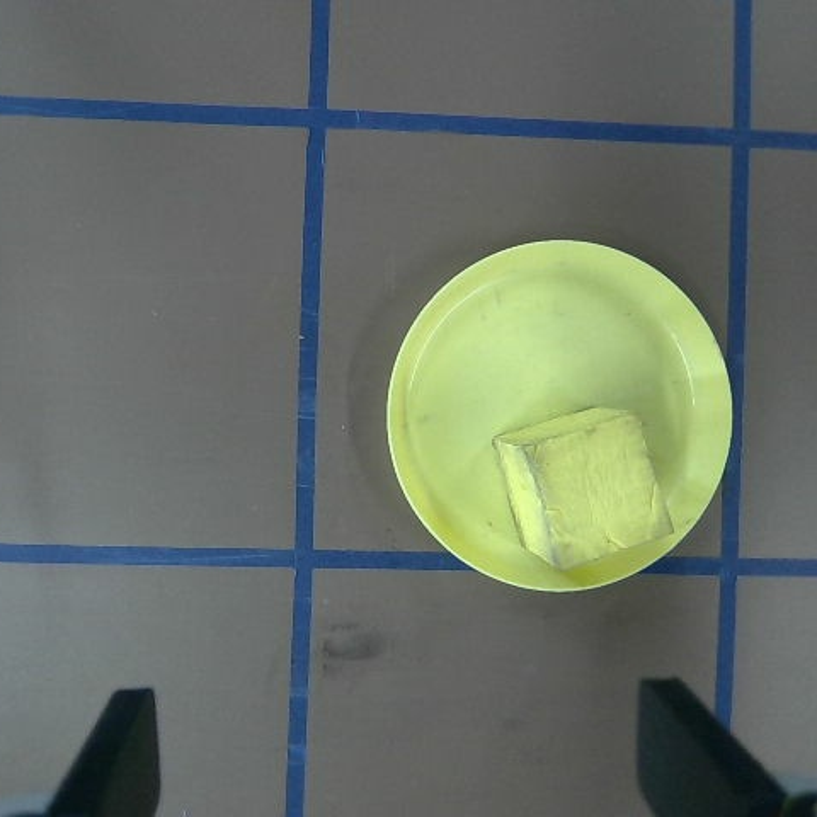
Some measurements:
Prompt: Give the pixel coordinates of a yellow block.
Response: <582, 484>

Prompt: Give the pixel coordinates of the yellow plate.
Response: <465, 373>

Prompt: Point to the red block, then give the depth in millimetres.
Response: No red block in view

